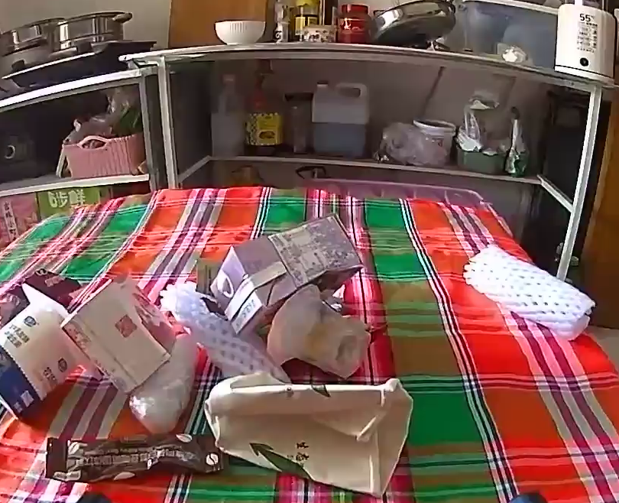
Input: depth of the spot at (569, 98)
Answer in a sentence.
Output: The z-distance from the camera to the spot at (569, 98) is 123.7 cm.
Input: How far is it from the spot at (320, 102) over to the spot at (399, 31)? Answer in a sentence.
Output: The distance separating the spot at (320, 102) and the spot at (399, 31) is roughly 33.8 cm.
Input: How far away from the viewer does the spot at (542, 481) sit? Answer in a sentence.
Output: The camera is separated from the spot at (542, 481) by 19.3 cm.
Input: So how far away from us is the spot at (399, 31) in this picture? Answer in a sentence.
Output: The depth of the spot at (399, 31) is 100.5 cm.
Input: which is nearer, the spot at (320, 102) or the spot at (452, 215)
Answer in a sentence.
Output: For the spot at (320, 102) versus the spot at (452, 215), closer to the camera is the spot at (452, 215).
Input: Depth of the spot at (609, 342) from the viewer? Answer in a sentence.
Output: The spot at (609, 342) is at a depth of 116.5 cm.
